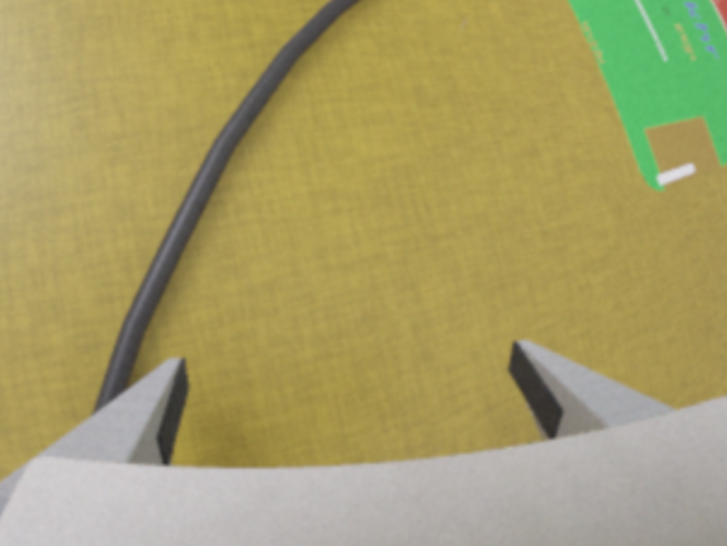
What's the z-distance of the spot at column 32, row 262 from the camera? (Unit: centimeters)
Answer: That's 9.8 cm.
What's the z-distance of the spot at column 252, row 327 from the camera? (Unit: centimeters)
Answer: That's 11.6 cm.
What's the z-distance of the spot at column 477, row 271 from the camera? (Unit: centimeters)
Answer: That's 14.1 cm.
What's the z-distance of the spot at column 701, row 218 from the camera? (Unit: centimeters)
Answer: That's 19.1 cm.
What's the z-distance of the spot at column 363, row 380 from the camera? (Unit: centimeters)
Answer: That's 12.4 cm.
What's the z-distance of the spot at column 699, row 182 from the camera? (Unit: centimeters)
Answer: That's 19.5 cm.
